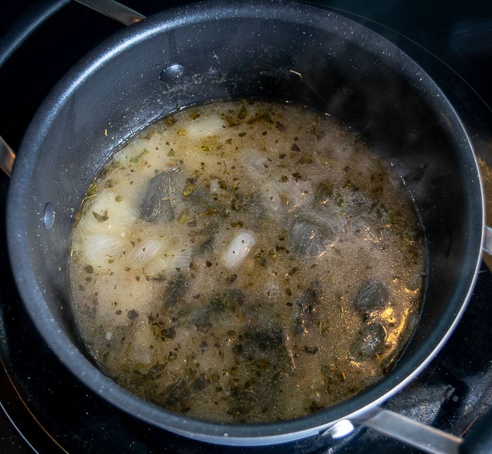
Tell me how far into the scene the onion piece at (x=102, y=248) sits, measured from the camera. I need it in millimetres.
443
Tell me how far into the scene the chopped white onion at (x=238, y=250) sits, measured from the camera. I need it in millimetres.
438
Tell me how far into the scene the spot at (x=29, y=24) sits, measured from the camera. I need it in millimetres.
398
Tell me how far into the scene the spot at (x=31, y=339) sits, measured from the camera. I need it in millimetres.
414
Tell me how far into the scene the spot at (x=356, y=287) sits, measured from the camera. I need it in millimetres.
430
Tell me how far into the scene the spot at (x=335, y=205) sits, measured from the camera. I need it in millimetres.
452
